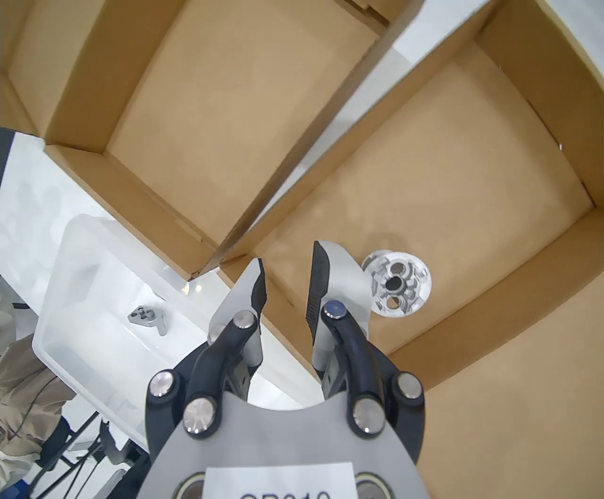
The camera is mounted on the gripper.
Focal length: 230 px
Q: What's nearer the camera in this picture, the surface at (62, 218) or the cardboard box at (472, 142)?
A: the cardboard box at (472, 142)
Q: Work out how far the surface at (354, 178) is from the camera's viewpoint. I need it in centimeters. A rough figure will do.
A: about 23 centimeters
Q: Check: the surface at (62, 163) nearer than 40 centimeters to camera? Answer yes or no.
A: yes
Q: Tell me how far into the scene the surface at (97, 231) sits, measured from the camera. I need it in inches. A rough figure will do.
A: about 7 inches
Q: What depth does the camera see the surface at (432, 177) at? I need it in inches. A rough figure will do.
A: about 8 inches
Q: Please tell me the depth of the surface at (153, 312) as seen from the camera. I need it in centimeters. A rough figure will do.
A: about 30 centimeters
